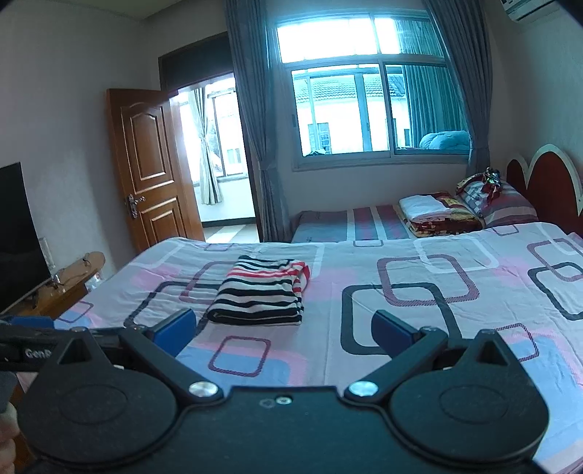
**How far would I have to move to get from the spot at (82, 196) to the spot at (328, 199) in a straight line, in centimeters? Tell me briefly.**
~200 centimetres

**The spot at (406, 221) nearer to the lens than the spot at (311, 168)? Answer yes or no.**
yes

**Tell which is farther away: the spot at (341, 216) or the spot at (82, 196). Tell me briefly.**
It would be the spot at (341, 216).

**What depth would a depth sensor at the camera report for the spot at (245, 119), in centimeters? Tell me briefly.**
It's 205 centimetres away.

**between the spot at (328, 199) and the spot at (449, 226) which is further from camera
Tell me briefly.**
The spot at (328, 199) is the farther one.

